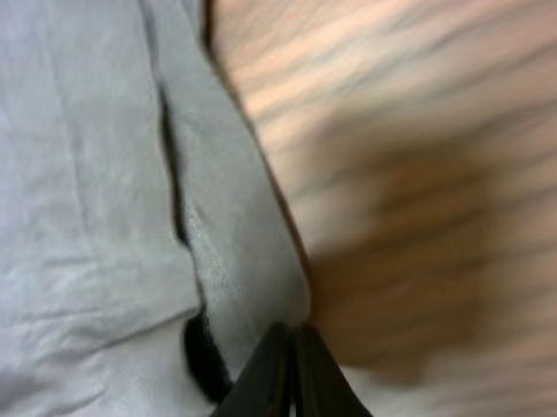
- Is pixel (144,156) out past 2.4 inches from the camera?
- yes
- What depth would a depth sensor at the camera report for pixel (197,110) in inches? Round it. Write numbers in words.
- four inches
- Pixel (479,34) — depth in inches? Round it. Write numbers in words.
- three inches
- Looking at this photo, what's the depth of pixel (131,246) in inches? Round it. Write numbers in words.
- five inches
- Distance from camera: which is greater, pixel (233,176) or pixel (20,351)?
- pixel (20,351)
